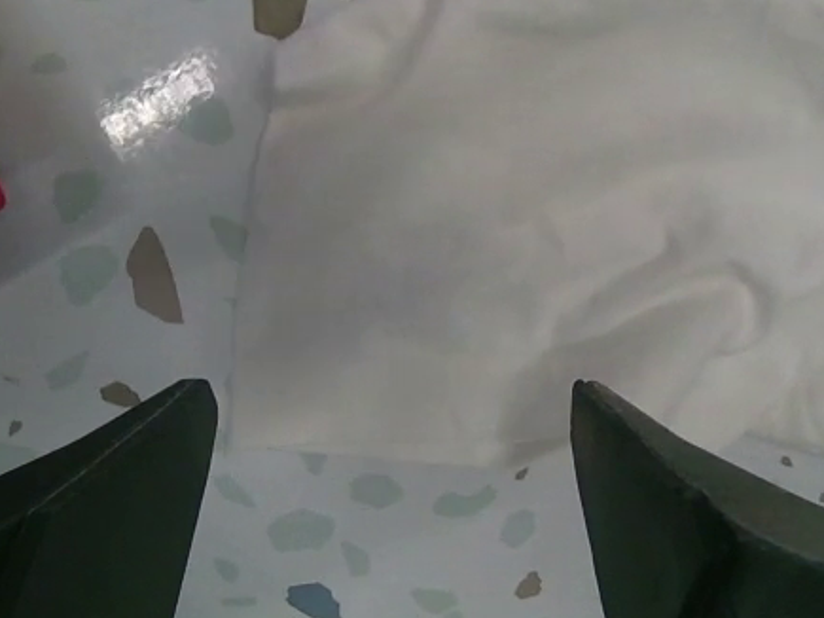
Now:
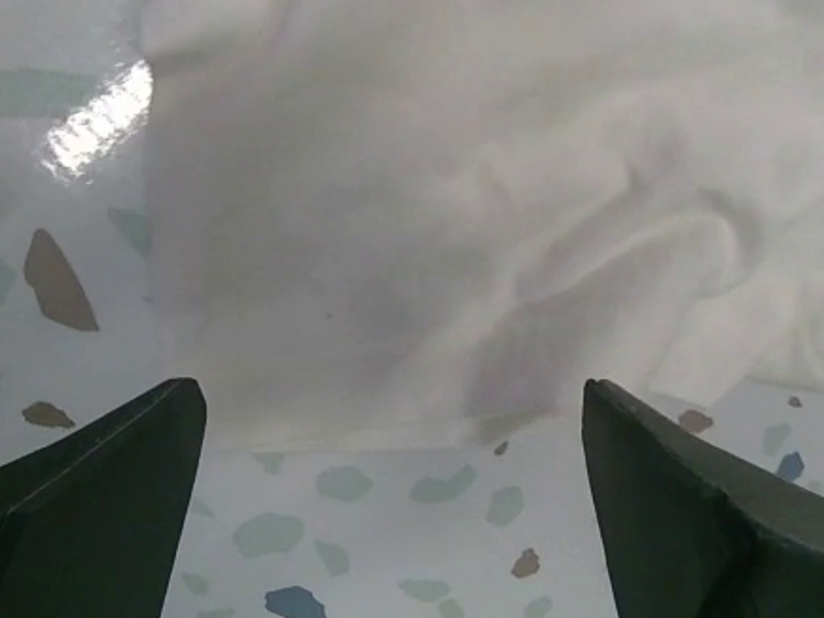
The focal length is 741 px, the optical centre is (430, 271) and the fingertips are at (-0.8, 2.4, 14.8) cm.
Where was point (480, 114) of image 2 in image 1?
[548, 173]
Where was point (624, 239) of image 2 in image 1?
[656, 296]
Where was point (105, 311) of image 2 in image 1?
[191, 307]
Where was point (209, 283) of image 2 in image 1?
[287, 292]
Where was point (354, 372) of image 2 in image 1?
[403, 386]
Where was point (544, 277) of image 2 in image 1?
[583, 321]
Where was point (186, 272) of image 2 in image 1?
[269, 280]
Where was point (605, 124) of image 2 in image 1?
[652, 194]
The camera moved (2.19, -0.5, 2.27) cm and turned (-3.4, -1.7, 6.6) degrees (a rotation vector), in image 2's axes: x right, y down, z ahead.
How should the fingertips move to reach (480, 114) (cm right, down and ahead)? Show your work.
Match in image 1: (548, 173)
Lens distortion: small
Without the rotation = (548, 173) rotated by (3.4, 1.7, -6.6) degrees = (557, 113)
Disparity in x = 557 - 480 = 77 px
Pixels from centre = 557 - 430 = 127 px
Depth = (focal length * move right - pixels from centre * move ahead) / disparity = (741 * 2.19 - 127 * 2.27) / 77 = (1622.79 - 288.29) / 77 = 1334.5 / 77 = 17.3 cm
Right of the camera = (x - centre x) * depth / focal length = (480 - 430) * 17.3 / 741 = 1.2 cm
Down from the camera = (y - centre y) * depth / focal length = (114 - 271) * 17.3 / 741 = -3.7 cm
Offset = (right, down, depth) - fingertips = (1.2, -3.7, 17.3) - (-0.8, 2.4, 14.8) = (2.0, -6.1, 2.5) cm
Is that point where the fingertips would close? no
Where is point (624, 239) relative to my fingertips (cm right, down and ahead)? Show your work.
Match in image 1: (656, 296)
Lens distortion: small
Without the rotation = (656, 296) rotated by (3.4, 1.7, -6.6) degrees = (679, 224)
Disparity in x = 679 - 624 = 55 px
Pixels from centre = 679 - 430 = 249 px
Depth = (focal length * move right - pixels from centre * move ahead) / disparity = (741 * 2.19 - 249 * 2.27) / 55 = (1622.79 - 565.23) / 55 = 1057.56 / 55 = 19.2 cm
Right of the camera = (x - centre x) * depth / focal length = (624 - 430) * 19.2 / 741 = 5.0 cm
Down from the camera = (y - centre y) * depth / focal length = (239 - 271) * 19.2 / 741 = -0.8 cm
Offset = (right, down, depth) - fingertips = (5.0, -0.8, 19.2) - (-0.8, 2.4, 14.8) = (5.8, -3.2, 4.4) cm
Is that point where the fingertips would close? no
